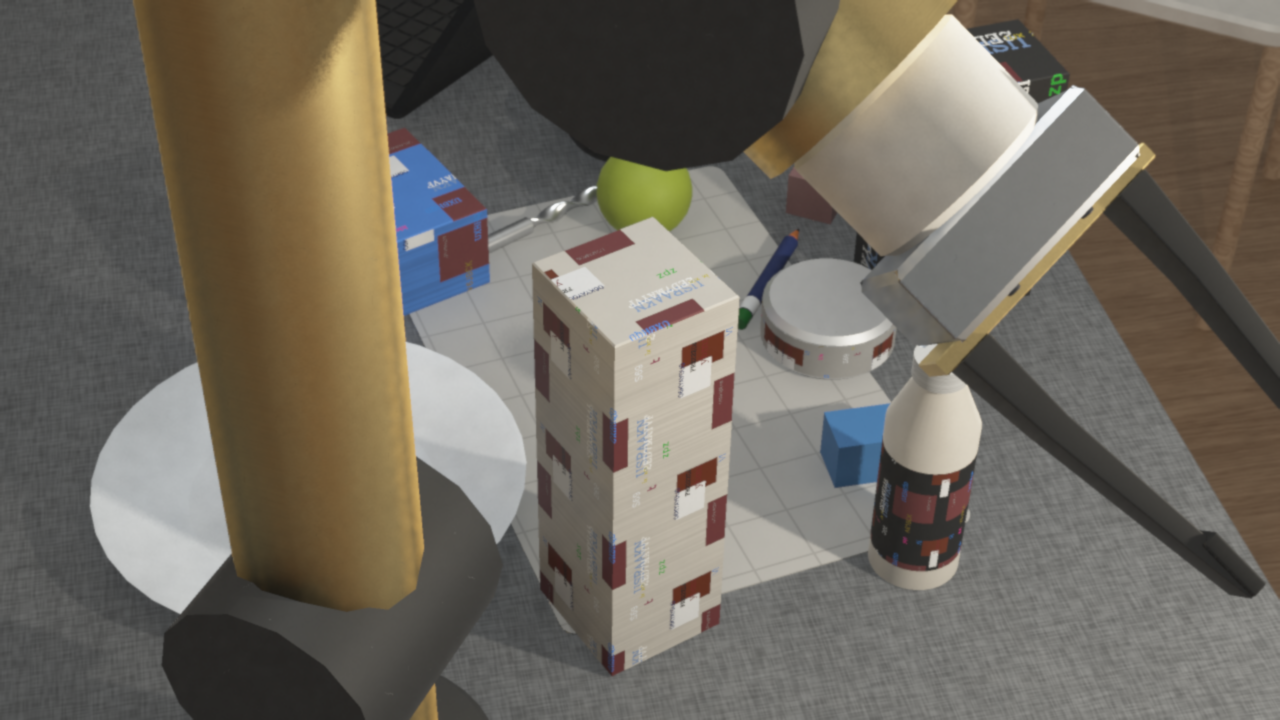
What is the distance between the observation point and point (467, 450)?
1.18m

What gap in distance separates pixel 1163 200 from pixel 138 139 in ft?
3.15

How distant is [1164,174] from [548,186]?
1731 millimetres

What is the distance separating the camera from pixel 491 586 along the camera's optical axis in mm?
932

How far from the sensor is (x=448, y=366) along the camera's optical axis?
122.6 centimetres

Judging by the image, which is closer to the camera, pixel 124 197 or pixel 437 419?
pixel 437 419

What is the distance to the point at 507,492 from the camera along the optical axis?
114.7 centimetres

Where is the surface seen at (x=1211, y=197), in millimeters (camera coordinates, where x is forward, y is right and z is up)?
(2879, 813, 231)

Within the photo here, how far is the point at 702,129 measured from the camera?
604mm

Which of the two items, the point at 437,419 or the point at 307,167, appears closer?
the point at 307,167

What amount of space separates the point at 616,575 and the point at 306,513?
246mm

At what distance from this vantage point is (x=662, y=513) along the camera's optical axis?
3.318 feet

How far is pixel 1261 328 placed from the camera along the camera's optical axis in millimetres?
642

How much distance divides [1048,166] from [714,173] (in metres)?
0.80

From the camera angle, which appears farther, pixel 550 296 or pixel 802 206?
pixel 802 206

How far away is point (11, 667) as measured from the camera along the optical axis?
1069 mm

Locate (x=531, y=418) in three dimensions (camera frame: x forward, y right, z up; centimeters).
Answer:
(122.1, -6.5, -3.5)
